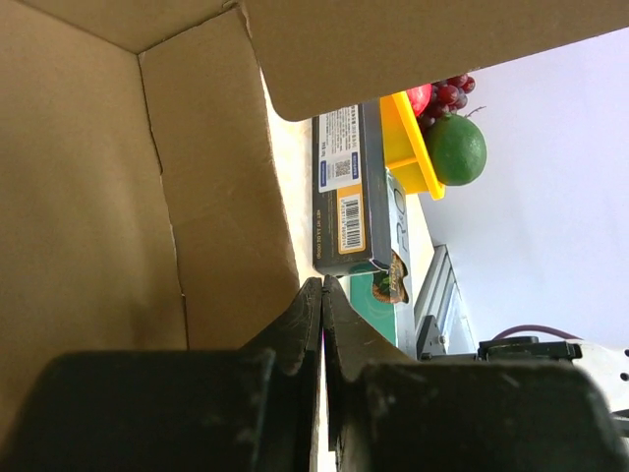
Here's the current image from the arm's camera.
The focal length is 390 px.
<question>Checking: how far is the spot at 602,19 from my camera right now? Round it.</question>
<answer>It's about 10cm away.</answer>
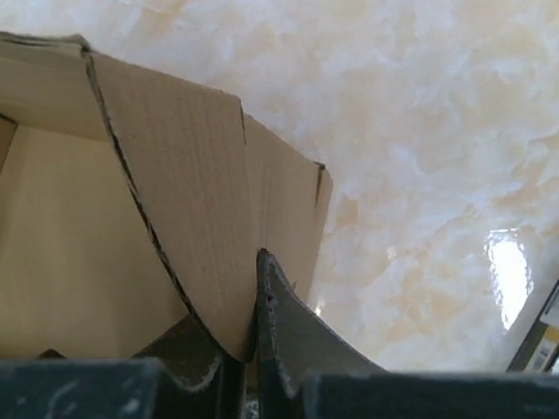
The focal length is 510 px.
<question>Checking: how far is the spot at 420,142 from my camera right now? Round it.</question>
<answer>It's about 34cm away.</answer>
